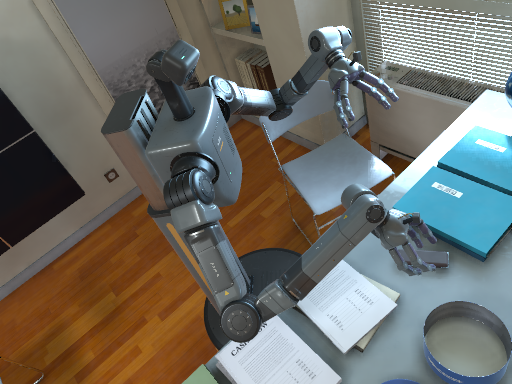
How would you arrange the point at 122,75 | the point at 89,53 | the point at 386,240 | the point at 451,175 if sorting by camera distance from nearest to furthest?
the point at 386,240 < the point at 451,175 < the point at 89,53 < the point at 122,75

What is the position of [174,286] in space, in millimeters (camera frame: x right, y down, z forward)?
(-480, 557, 2457)

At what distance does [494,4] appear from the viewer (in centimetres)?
177.7

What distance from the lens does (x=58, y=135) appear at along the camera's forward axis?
2607 millimetres

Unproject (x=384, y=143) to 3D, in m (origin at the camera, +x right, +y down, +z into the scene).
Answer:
(0.787, -0.297, 2.553)

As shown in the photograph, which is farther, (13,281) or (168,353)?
(13,281)

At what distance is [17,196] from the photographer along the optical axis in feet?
7.335

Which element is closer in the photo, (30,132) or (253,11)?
(30,132)

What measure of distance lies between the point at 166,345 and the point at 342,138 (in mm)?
1445

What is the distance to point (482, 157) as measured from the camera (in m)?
1.459

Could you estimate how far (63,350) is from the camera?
236.2 cm

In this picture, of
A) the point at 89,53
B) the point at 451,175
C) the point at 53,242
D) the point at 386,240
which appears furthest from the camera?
the point at 53,242

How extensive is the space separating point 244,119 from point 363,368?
2.615 meters

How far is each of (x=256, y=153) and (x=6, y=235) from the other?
1.686m

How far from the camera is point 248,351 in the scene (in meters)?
1.202

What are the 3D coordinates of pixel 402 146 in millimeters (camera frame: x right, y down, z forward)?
(859, -267, 2447)

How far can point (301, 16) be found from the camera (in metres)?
2.219

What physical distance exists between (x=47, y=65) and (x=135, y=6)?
640 mm

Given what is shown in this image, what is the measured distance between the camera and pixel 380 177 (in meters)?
1.998

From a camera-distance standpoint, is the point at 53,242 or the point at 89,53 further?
the point at 53,242

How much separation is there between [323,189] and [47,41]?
5.765 ft

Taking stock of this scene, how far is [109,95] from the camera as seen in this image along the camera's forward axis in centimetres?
270.6

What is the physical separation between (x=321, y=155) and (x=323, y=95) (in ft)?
1.020
